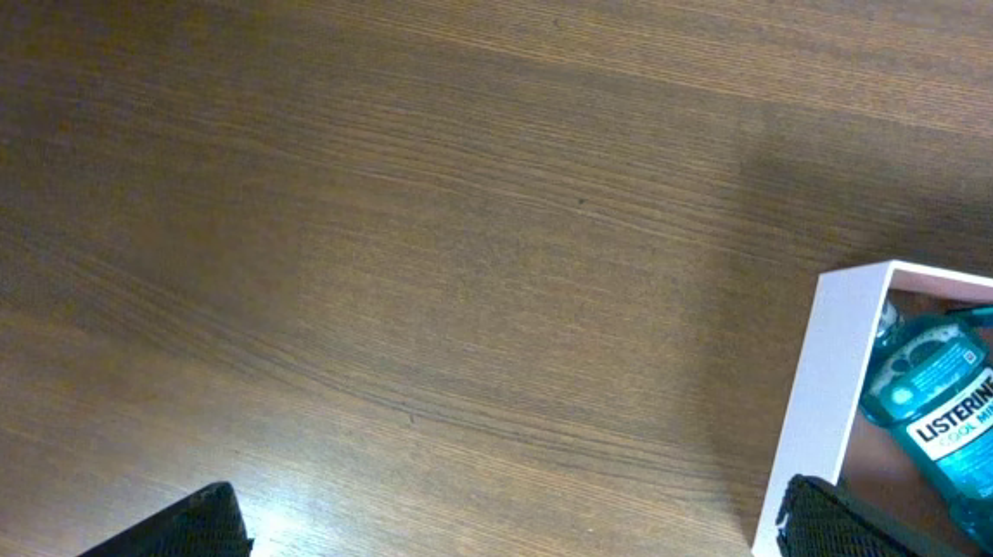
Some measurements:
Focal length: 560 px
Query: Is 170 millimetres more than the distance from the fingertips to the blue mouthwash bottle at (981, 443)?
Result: no
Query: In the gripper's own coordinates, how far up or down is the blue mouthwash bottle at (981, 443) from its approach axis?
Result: down: 134 millimetres
